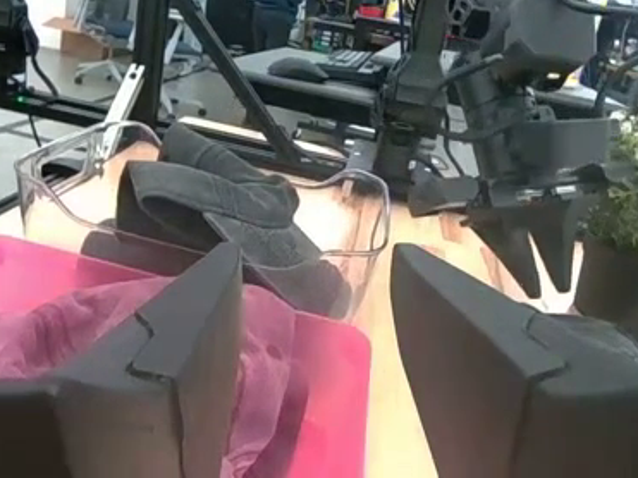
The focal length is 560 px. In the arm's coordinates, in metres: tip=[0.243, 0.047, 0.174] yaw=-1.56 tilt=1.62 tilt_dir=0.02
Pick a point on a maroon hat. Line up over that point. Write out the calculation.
Maroon hat: at (69, 332)
Spot straight below the gripper: below the picture
Offset right in the picture ≈ -0.087 m
Offset up in the picture ≈ 0.141 m
Picture right, in the arm's axes = (cos(yaw), sin(yaw)) = (cos(-1.56), sin(-1.56)) = (0.011, -1.000)
Picture up, in the arm's axes = (-sin(yaw), cos(yaw)) = (1.000, 0.011)
Move = offset right × picture right + offset up × picture up = -0.087 × (0.011, -1.000) + 0.141 × (1.000, 0.011) = (0.140, 0.089) m
Target = tip + move = (0.243, 0.047) + (0.140, 0.089) = (0.383, 0.136) m
Length of the move = √(0.140² + 0.089²) = 0.166 m
Lined up to begin with (within 0.02 m)? 0.166 ≥ 0.02, so no
